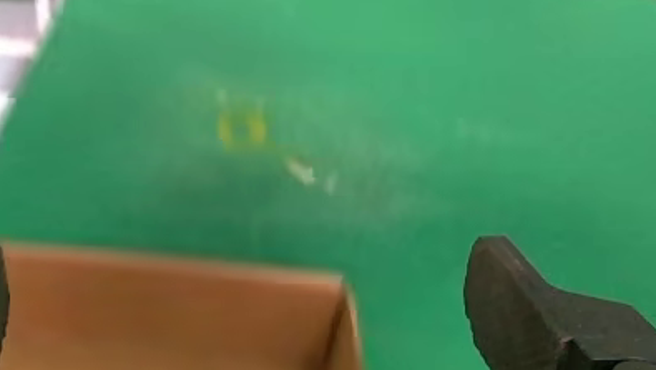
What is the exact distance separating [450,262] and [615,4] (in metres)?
0.419

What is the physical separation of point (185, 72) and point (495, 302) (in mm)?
424

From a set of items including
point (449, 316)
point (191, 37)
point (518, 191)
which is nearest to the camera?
point (449, 316)

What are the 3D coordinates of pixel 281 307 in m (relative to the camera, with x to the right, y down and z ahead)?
(-0.022, 0.056, 0.328)

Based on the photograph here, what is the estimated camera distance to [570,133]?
21.45 inches

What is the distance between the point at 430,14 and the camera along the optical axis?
26.19 inches

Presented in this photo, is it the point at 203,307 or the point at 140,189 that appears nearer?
the point at 203,307

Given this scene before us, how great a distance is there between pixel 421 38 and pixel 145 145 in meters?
0.270

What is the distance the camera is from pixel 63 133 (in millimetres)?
457

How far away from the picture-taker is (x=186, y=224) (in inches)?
16.14

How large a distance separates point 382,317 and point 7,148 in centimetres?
25.4

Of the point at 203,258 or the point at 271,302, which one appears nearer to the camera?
the point at 271,302

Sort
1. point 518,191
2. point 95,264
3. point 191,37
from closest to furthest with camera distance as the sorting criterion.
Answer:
point 95,264, point 518,191, point 191,37

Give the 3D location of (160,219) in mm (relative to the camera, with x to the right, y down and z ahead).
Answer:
(-98, 20, 410)

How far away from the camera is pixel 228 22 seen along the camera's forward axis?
608 mm

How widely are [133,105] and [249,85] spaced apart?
0.090 meters

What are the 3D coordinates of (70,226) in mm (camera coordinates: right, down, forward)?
(-146, 23, 391)

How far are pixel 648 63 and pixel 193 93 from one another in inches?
14.69

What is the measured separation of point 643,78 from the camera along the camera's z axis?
0.623 m

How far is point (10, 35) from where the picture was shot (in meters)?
1.368

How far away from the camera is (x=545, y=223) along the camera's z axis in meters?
0.462

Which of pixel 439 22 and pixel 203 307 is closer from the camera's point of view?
pixel 203 307

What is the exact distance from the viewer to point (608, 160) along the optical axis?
0.524m
